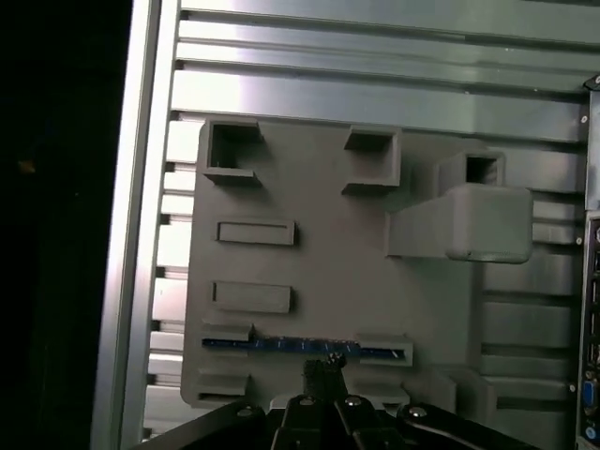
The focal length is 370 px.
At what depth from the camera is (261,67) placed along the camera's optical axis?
284 mm

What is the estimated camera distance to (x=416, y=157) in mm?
276

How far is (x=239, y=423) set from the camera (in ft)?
0.348

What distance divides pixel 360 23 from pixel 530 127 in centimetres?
15.4

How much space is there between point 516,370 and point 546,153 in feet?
0.551

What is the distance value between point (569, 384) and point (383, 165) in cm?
21.6

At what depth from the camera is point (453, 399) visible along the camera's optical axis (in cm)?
23.1

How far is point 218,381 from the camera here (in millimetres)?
254

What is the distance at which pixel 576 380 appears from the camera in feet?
0.889

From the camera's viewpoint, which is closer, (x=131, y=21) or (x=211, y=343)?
(x=211, y=343)

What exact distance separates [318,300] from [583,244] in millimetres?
202

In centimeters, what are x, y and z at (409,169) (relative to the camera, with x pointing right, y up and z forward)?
(8.2, 4.5, 27.5)

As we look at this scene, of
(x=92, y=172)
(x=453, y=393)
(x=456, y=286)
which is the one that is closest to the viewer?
(x=453, y=393)

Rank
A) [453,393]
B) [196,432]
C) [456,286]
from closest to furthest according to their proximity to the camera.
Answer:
[196,432], [453,393], [456,286]

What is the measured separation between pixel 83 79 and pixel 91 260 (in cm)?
52.5

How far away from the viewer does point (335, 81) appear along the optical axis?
284mm

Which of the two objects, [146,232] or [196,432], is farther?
[146,232]

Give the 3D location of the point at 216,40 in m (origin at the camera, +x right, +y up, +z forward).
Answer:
(-0.064, 0.146, 0.285)

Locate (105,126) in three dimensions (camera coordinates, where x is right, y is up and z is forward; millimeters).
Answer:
(-556, 300, 1062)

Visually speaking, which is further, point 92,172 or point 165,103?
point 92,172

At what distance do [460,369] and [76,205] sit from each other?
1.103 m

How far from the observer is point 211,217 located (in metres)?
0.272

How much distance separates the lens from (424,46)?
0.286m
